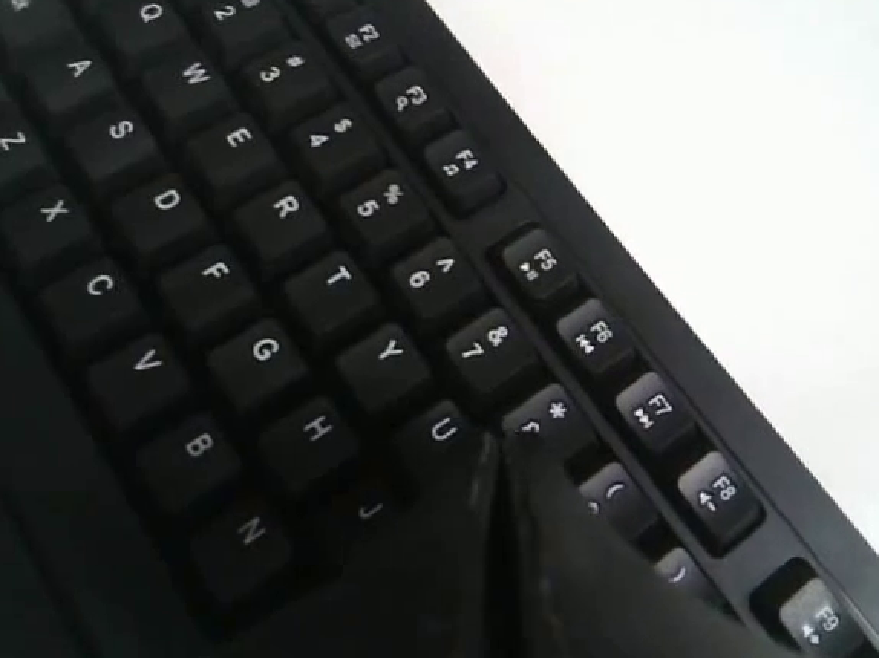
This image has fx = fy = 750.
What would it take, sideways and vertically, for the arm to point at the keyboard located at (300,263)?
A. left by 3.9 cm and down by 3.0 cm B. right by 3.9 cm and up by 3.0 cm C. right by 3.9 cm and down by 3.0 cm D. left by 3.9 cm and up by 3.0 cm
D. left by 3.9 cm and up by 3.0 cm
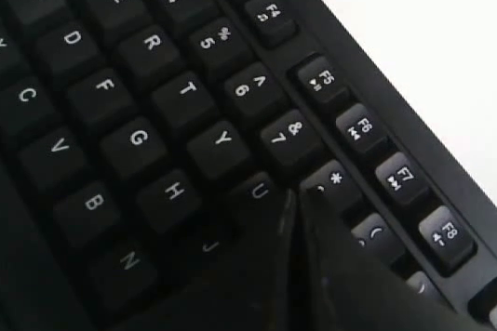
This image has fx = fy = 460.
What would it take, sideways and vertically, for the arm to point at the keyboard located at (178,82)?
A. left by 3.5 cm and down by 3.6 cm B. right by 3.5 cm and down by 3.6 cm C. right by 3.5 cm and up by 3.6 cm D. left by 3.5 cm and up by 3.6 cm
D. left by 3.5 cm and up by 3.6 cm
